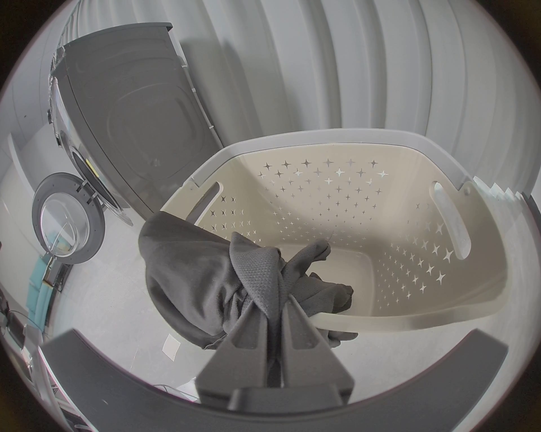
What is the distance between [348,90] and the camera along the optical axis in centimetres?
38.9

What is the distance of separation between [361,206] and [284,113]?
19.49 inches

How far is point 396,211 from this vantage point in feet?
0.769

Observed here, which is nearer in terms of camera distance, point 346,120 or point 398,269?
point 398,269

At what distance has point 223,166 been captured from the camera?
276mm

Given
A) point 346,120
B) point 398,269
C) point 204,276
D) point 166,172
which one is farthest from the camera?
point 346,120

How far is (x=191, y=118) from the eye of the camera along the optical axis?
0.390 metres

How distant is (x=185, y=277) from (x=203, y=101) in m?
0.622

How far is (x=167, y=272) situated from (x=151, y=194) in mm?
319

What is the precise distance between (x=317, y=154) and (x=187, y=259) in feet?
0.825

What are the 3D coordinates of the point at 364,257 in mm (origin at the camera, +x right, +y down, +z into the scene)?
(279, 125, 380)

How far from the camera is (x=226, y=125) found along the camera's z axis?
569 mm

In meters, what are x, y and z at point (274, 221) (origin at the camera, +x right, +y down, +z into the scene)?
(0.012, 0.016, 0.416)

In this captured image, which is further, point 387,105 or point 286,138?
point 387,105

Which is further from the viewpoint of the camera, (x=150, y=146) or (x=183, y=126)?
(x=183, y=126)

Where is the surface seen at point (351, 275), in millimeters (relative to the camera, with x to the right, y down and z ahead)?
(231, 172, 367)

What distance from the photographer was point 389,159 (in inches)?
7.71

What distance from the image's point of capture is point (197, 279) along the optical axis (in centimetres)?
9.9

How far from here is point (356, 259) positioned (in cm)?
38.8

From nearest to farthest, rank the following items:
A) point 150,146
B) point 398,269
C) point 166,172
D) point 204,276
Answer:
1. point 204,276
2. point 398,269
3. point 150,146
4. point 166,172

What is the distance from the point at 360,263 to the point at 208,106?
2.543 feet

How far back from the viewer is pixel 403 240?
219 millimetres

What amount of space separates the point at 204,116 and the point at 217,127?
0.089 meters
